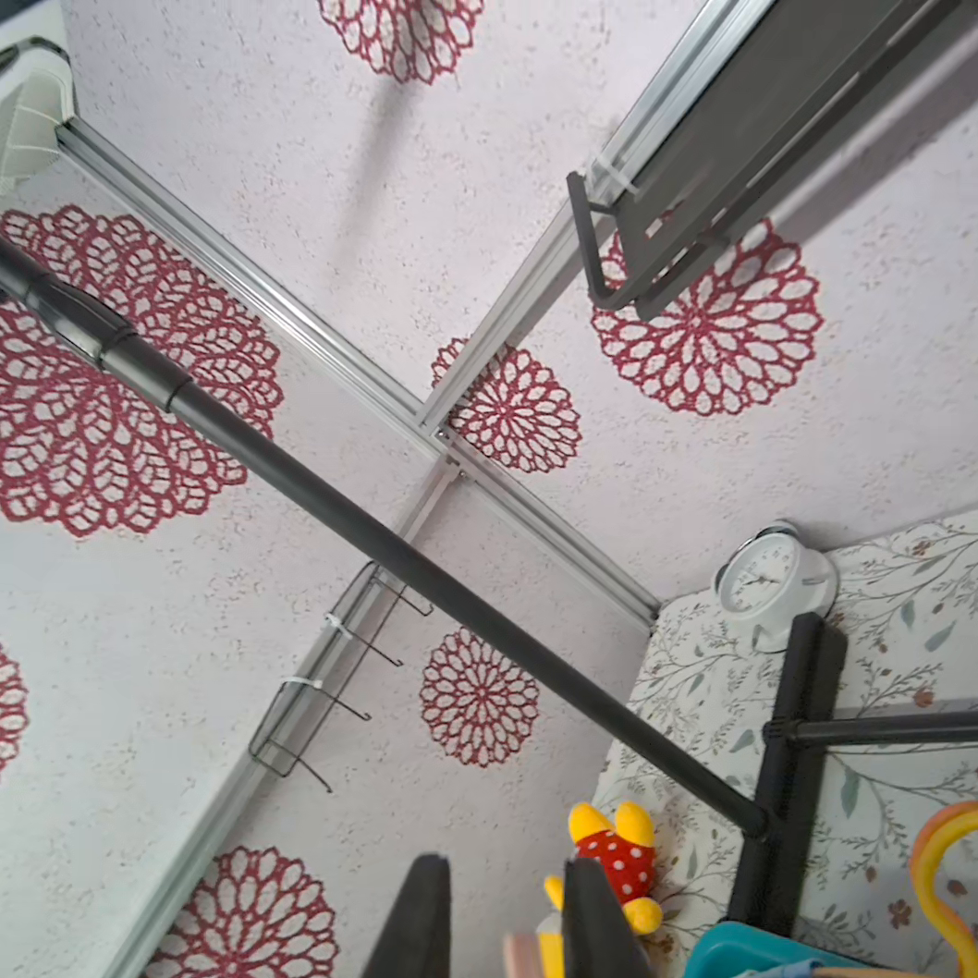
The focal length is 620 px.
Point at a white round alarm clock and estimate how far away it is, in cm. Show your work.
Pixel: (777, 580)
Endpoints: (729, 624), (817, 552)
Span in pixels = sqrt((817 - 729)^2 + (624 - 552)^2) = 114 px
True span ≈ 10.9 cm
Depth = focal length * true span / span in pixels = 620 * 10.9 / 114 = 59.3 cm
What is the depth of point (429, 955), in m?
0.073
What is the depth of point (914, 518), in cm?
61.6
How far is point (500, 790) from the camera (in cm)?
79.2
